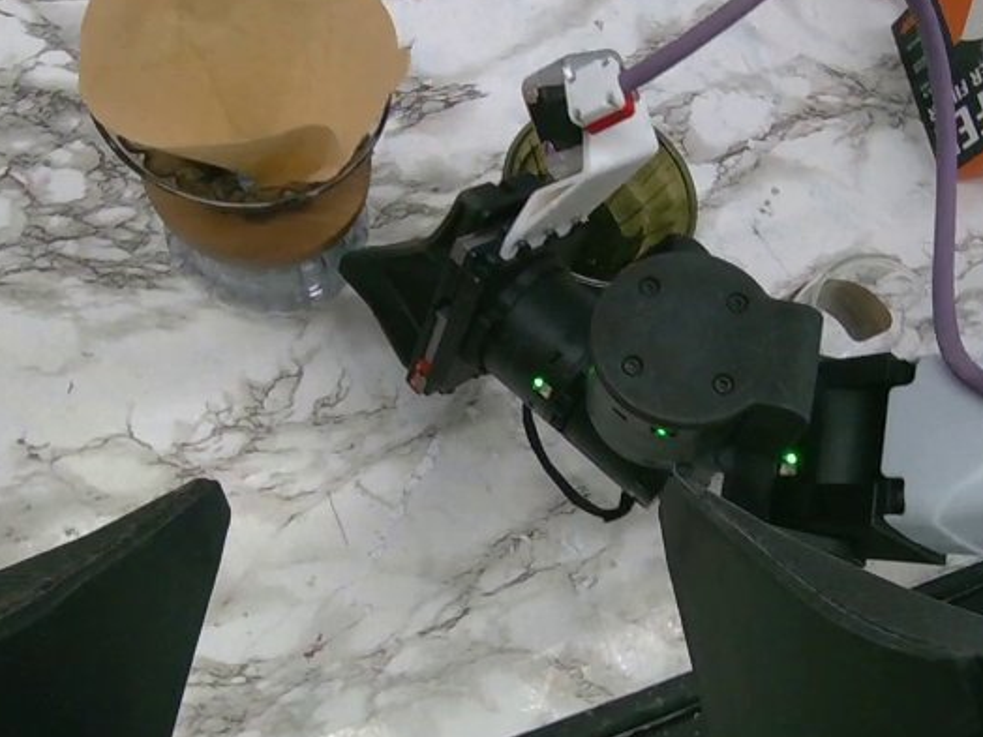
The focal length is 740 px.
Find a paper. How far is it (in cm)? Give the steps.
Position in the image: (239, 57)
Opposite edges: (81, 64), (406, 64)
Apparent span = 406 − 81 = 325 px
True span ≈ 10.9 cm
Depth = focal length × true span ÷ apparent span = 740 × 10.9 ÷ 325 = 24.8 cm
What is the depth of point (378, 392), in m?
0.419
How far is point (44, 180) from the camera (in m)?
0.409
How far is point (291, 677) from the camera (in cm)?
37.8
